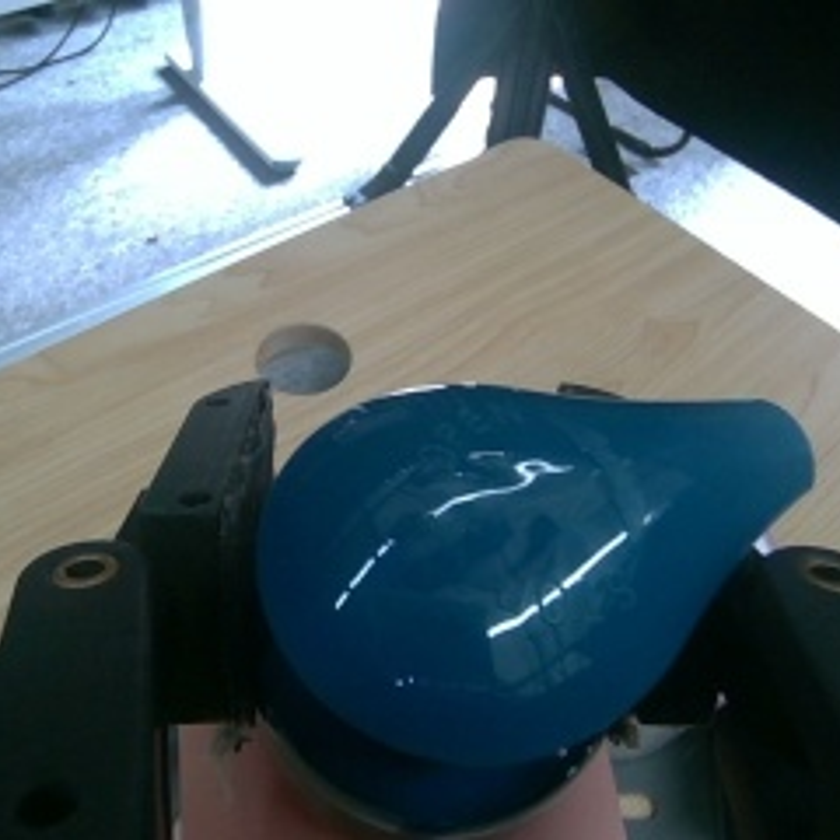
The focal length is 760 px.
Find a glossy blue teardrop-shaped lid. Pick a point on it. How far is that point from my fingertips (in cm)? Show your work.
Where the fingertips would meet: pixel (408, 471), depth ≈ 11.4 cm
Glossy blue teardrop-shaped lid: pixel (509, 533), depth ≈ 7.4 cm
Forward = object depth − fingertip depth = 7.4 − 11.4 = -4.0 cm
Right of the fingertips ≈ 0.6 cm
Down from the fingertips ≈ 0.3 cm
Total distance = √(forward² + right² + down²) = √((-4.0)² + 0.6² + 0.3²) = 4.1 cm
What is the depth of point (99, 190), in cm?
147.1
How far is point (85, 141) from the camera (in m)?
1.573
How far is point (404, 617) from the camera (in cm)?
7.0
